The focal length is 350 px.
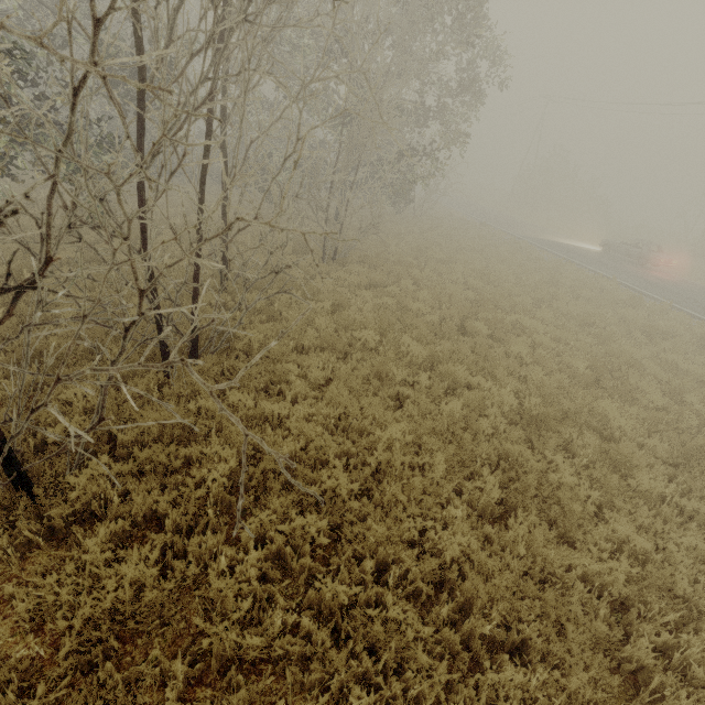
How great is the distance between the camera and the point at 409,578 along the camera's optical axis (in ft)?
12.6

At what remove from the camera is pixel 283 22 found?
670cm

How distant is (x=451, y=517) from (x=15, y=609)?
14.9 feet

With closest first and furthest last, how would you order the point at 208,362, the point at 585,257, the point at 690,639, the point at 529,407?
the point at 690,639 < the point at 208,362 < the point at 529,407 < the point at 585,257

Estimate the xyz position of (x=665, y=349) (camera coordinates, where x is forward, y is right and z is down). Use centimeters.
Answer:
(1062, 944, -8)

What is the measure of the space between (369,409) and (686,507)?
4996 millimetres

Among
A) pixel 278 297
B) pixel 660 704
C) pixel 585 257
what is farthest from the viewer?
pixel 585 257

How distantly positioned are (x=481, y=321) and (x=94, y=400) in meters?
9.15

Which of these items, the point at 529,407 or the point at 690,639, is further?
the point at 529,407

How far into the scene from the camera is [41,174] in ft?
27.9

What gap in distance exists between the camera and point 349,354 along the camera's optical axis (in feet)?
24.7

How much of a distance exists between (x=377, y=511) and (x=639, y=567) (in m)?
3.28

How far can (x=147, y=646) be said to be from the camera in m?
3.29

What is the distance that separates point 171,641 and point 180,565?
0.62 m

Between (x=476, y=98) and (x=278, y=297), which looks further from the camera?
(x=476, y=98)

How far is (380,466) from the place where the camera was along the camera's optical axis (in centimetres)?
506

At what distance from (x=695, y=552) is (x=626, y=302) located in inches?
492

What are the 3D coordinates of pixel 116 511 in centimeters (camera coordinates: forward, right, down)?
(406, -272, 183)

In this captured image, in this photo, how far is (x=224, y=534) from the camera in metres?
3.96
